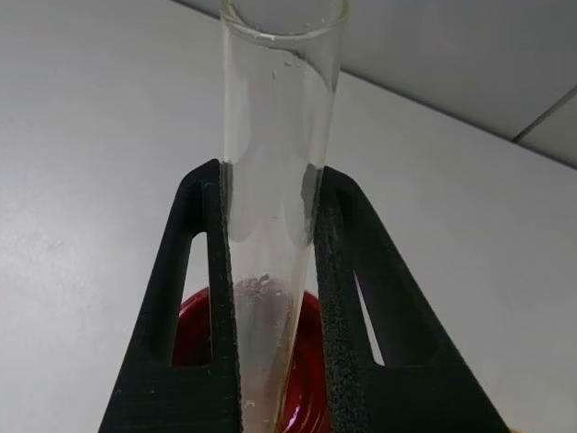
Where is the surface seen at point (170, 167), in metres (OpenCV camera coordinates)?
(-0.070, -0.029, 0.343)

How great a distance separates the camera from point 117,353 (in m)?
0.309

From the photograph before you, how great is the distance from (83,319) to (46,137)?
0.111m

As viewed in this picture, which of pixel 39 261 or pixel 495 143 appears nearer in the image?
pixel 39 261

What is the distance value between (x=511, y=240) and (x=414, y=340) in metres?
0.287

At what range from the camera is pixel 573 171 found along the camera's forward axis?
1.232ft

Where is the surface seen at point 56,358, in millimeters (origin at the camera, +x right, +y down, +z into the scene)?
(-123, 75, 304)

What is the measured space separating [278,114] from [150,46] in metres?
0.288

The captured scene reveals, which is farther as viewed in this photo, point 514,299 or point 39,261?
point 514,299

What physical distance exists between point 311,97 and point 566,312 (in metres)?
0.295

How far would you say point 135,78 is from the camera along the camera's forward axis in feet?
1.172

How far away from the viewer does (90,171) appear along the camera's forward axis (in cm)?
33.6

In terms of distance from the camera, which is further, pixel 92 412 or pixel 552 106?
pixel 552 106

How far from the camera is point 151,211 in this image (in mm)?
334

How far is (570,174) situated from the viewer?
1.230ft

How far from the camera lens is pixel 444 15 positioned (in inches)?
12.01

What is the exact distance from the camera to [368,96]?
0.373 m
